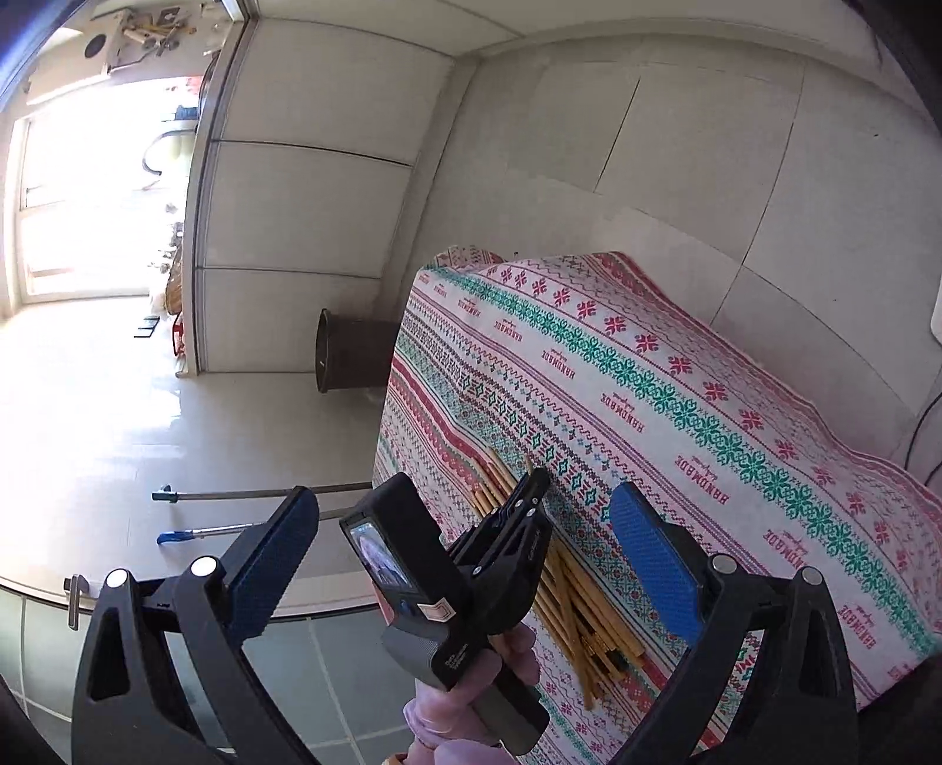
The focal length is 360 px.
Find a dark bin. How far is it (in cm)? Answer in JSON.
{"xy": [354, 349], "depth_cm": 102.3}
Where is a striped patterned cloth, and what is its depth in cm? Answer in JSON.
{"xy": [567, 362], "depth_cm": 26.8}
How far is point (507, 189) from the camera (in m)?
0.742
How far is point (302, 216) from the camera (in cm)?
93.3
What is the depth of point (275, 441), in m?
0.995
